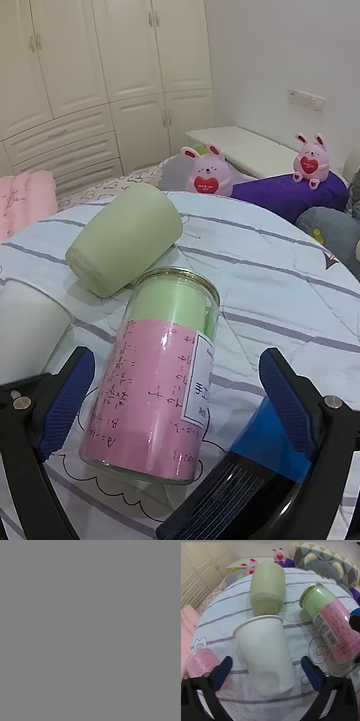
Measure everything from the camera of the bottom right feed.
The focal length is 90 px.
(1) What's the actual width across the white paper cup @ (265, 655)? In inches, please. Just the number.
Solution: 2.2
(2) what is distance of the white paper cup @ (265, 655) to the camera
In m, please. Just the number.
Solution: 0.086
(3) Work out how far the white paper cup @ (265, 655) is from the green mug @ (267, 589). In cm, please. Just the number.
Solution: 10.0
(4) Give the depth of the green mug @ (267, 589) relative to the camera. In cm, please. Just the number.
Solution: 12.3
